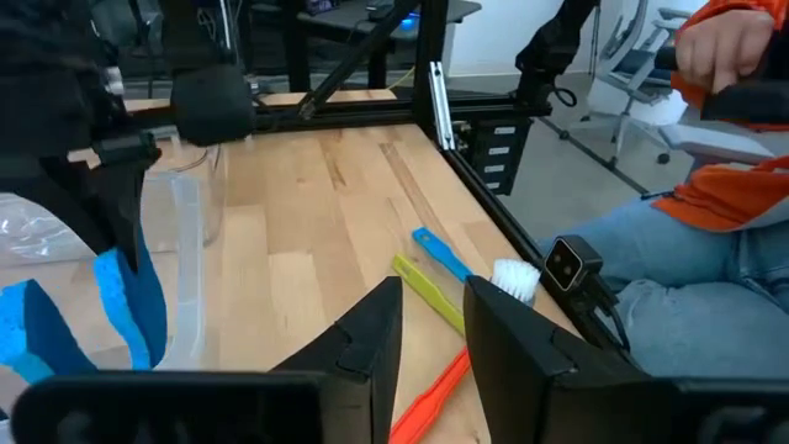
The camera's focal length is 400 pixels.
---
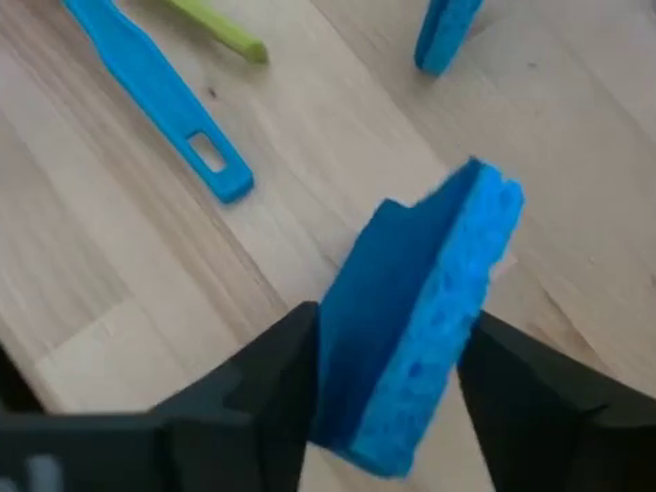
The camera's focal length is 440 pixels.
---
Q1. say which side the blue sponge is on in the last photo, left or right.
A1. right

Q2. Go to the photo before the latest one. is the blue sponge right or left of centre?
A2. left

